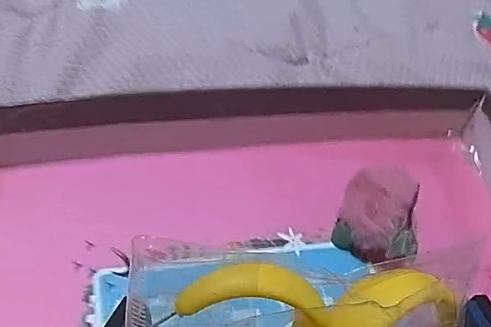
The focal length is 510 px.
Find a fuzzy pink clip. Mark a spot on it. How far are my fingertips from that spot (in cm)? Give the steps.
Where the fingertips would meet: at (299, 312), depth ≈ 13.1 cm
Fuzzy pink clip: at (374, 215), depth ≈ 22.0 cm
Forward = object depth - fingertip depth = 22.0 - 13.1 = 8.9 cm
Right of the fingertips ≈ 3.2 cm
Down from the fingertips ≈ -1.9 cm
Total distance = √(forward² + right² + down²) = √(8.9² + 3.2² + (-1.9)²) = 9.6 cm
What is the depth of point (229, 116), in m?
0.245
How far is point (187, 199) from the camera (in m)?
0.233
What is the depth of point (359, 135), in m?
0.278
